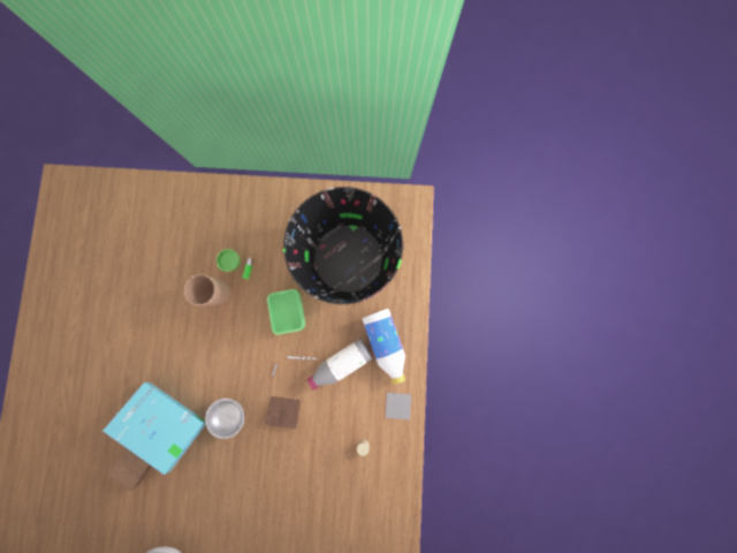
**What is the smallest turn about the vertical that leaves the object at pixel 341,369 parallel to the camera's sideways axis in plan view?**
32 deg

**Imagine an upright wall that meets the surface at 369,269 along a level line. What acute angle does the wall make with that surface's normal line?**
0 deg

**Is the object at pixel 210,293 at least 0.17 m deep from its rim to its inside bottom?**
no

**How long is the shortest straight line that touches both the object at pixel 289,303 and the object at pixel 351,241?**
0.06 m

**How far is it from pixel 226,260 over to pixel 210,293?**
0.09 m

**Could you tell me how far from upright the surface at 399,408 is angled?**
90 deg

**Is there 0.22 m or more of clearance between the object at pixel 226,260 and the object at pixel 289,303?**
no

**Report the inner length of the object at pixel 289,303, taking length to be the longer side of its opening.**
0.09 m

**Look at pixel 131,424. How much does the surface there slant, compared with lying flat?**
16 deg

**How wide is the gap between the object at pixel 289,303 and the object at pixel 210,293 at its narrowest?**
0.09 m

